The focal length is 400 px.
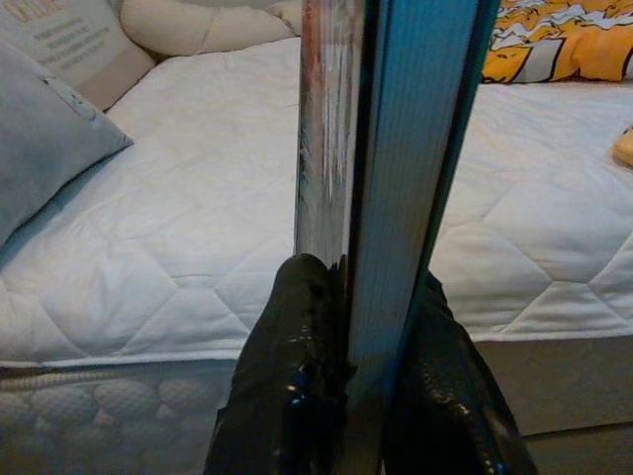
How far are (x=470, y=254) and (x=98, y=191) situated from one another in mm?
507

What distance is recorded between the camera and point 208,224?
0.487m

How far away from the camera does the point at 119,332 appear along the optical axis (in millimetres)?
417

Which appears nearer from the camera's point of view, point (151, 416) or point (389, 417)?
point (389, 417)

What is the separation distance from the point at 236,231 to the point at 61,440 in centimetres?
31.4

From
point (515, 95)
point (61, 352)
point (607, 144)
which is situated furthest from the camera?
point (515, 95)

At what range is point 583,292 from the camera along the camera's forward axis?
41.8 cm

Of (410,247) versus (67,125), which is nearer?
(410,247)

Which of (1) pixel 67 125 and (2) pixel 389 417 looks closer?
(2) pixel 389 417

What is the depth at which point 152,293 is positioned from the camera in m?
0.428

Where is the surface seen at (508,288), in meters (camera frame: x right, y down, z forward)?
(0.199, 0.052, 0.417)

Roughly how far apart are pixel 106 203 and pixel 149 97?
1.620 ft

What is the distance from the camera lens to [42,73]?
58.3 centimetres

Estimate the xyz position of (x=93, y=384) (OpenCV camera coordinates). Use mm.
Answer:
(-236, 155, 430)

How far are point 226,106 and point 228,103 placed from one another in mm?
18

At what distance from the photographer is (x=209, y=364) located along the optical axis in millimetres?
415

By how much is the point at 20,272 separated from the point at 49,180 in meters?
0.137

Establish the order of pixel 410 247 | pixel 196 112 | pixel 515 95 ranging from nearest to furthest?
pixel 410 247
pixel 515 95
pixel 196 112

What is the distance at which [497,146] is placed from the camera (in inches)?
21.36

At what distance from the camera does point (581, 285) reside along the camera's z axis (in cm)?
41.7

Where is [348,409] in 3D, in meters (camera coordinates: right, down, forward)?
(0.005, 0.029, 0.068)

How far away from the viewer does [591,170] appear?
18.52 inches

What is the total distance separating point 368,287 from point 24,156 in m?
0.577
